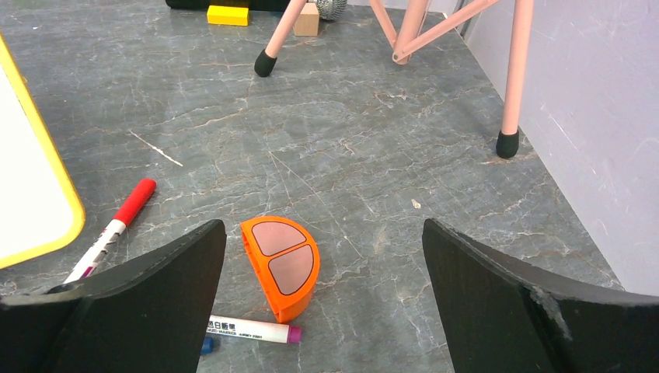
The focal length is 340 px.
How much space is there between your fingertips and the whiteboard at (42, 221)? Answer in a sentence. The separation between the fingertips and the whiteboard at (42, 221) measures 6.9 inches.
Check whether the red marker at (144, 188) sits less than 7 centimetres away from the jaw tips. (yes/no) No
